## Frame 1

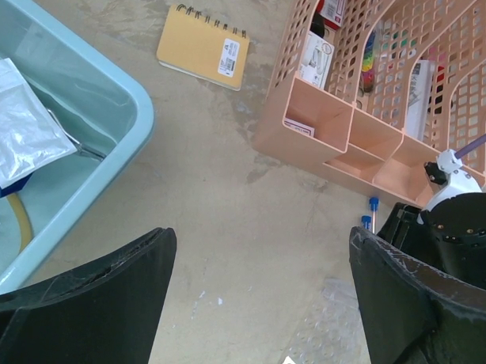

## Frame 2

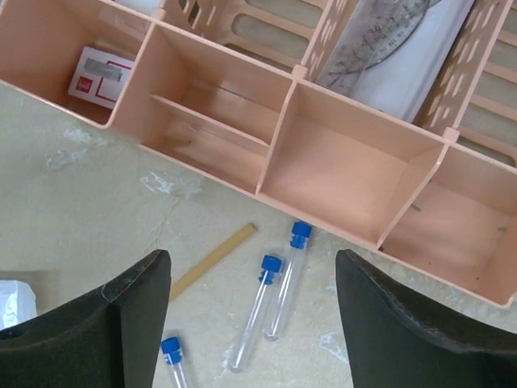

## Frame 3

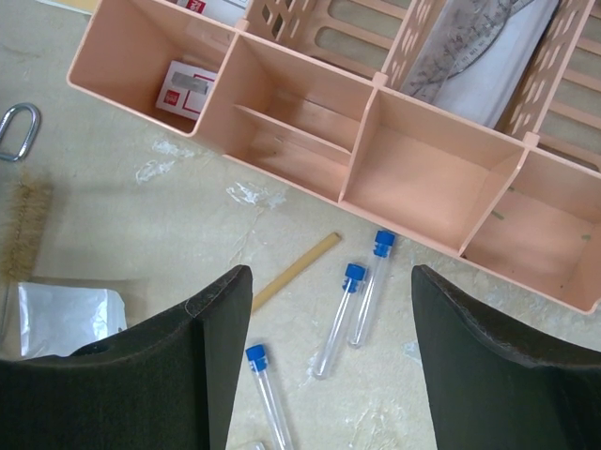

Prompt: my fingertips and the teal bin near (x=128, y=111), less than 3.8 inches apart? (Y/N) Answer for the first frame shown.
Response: N

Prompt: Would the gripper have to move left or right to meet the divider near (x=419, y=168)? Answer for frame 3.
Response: right

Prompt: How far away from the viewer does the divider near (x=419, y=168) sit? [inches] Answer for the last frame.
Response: roughly 10.3 inches

